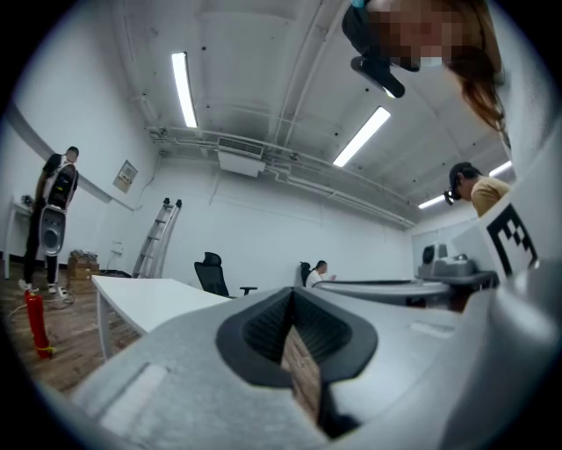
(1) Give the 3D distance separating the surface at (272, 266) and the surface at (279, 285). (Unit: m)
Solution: 0.369 metres
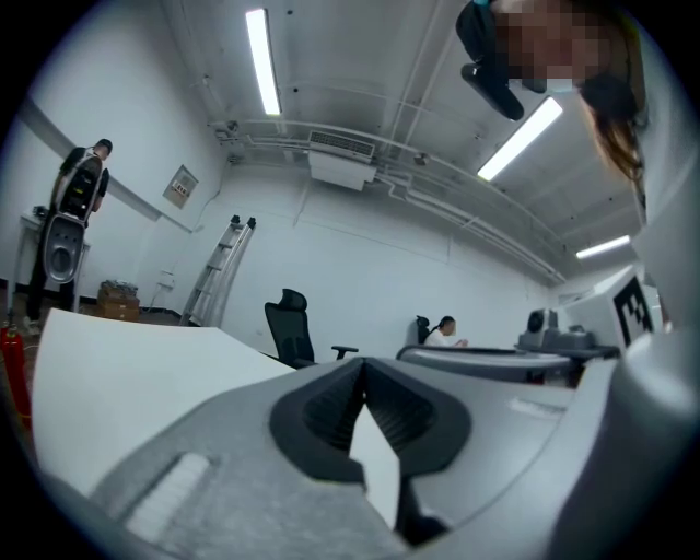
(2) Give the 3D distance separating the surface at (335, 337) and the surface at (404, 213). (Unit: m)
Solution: 2.092 metres
